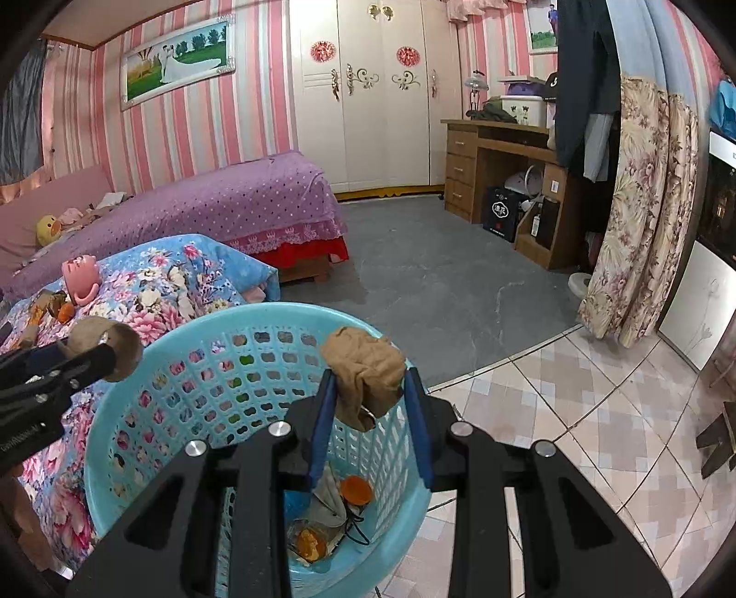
From the lens, the crumpled tan paper wad at <365, 373> is about 117 mm away.
Straight-line distance, point <563, 236> to the crumpled tan paper wad at <365, 373>: 1509 mm.
In the real scene, point <538, 107> and point <566, 261> are separated by 997 mm, point to point.
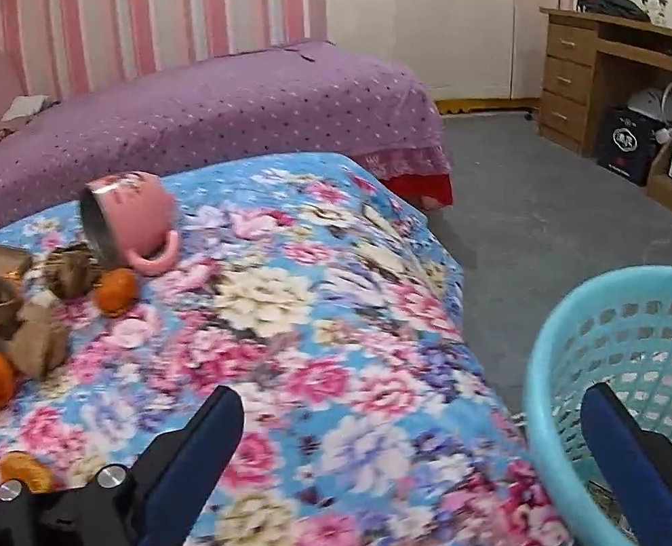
From the lens, the wooden desk at <613, 66> is about 1472 mm away.
Straight-line distance, the flowered blanket at <341, 357> to the wooden desk at <613, 66>: 2047 mm.
In the real scene, the turquoise basket at <538, 384> and the pink mug at <128, 216> are separated by 303 mm, point to point.
